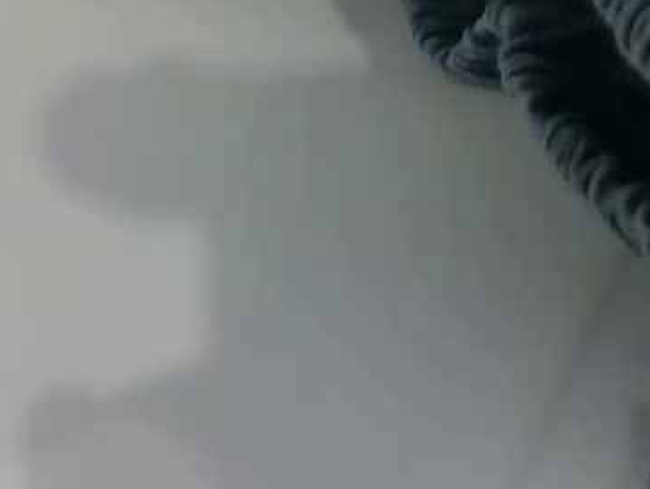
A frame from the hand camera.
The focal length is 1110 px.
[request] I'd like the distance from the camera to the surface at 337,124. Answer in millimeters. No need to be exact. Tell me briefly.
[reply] Around 241 mm.
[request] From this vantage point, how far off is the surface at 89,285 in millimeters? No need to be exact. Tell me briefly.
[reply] About 238 mm from the camera.
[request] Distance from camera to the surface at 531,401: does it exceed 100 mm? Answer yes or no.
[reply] yes
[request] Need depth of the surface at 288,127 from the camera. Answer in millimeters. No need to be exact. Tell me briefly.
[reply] It's about 240 mm away.
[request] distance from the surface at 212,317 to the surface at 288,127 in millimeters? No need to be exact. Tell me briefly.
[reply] approx 44 mm
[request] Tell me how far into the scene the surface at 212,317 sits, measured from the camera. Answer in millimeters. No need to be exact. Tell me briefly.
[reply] I'd estimate 241 mm.
